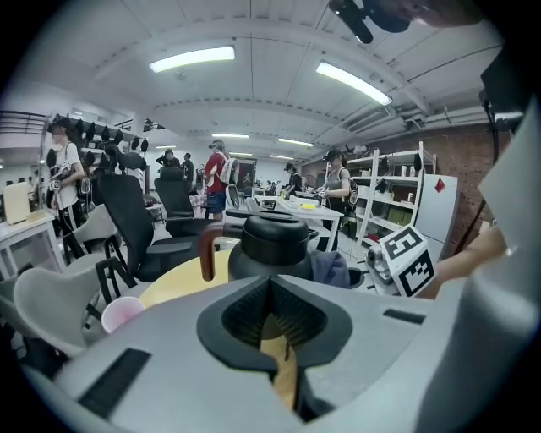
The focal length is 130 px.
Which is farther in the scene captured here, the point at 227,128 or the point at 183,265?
the point at 227,128

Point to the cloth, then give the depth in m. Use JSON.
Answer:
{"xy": [332, 265], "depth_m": 0.175}

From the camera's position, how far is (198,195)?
7.341 feet

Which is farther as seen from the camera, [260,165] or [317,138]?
[260,165]

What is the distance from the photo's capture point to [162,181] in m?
1.195

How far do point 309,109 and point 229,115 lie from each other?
224.2 centimetres

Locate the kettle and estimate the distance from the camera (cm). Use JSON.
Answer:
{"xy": [270, 244], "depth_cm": 14.3}

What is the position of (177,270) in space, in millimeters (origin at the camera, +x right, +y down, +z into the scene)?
(-269, 165, 312)

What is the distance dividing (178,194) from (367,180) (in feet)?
11.897

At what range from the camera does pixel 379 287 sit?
0.138m

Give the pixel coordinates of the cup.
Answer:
(121,312)

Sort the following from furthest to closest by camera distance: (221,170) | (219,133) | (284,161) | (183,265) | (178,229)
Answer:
(284,161)
(219,133)
(221,170)
(178,229)
(183,265)

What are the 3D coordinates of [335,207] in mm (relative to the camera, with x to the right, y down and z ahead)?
(842, -83, 1516)

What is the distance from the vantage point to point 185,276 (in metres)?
0.304

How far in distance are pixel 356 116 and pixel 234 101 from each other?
2.821m

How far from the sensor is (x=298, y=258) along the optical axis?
15.7 cm

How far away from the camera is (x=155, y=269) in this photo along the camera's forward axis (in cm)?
57.1

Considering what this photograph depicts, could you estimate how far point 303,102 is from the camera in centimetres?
227.7

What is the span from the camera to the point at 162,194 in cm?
116.7

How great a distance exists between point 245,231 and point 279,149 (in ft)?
19.637
